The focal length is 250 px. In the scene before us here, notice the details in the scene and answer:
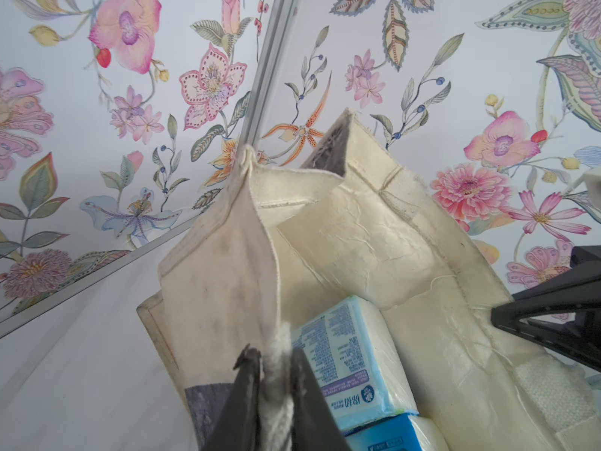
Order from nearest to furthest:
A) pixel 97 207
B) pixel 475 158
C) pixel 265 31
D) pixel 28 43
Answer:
1. pixel 28 43
2. pixel 97 207
3. pixel 475 158
4. pixel 265 31

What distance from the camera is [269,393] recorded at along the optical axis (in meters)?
0.08

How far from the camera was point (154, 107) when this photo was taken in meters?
0.40

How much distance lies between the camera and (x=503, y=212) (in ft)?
1.65

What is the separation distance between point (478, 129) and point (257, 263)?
520mm

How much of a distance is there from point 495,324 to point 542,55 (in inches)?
16.16

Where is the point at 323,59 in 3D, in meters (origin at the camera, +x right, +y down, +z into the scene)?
(0.046, -0.323, 0.527)

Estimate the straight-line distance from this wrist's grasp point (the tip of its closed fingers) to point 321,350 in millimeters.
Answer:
167

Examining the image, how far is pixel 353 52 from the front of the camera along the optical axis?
19.74 inches

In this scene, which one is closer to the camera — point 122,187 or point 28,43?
point 28,43

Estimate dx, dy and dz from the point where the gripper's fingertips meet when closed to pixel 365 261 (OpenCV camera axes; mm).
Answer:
(69, -17, 150)

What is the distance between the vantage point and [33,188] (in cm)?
31.1

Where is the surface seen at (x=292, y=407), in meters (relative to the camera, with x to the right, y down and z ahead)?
(-0.003, 0.050, 0.075)

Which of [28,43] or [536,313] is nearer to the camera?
[536,313]

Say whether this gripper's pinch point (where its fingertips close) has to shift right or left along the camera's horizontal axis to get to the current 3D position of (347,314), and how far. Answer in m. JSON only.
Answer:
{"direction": "right", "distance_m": 0.053}

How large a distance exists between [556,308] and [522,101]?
0.38 metres

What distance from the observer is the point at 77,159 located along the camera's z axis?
34.1 cm

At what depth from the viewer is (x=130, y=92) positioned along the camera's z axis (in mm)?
355

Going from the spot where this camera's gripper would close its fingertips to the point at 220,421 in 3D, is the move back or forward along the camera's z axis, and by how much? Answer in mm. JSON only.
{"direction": "back", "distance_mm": 33}

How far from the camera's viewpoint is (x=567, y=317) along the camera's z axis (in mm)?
227

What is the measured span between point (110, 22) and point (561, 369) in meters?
0.55

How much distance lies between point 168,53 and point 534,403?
21.98 inches

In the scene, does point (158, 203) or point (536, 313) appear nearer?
point (536, 313)

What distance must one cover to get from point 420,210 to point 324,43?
0.44 m

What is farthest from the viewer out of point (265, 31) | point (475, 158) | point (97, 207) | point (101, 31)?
point (265, 31)

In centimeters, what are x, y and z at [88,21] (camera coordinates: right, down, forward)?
(-25.0, -22.5, 26.9)

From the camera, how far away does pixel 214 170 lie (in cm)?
64.3
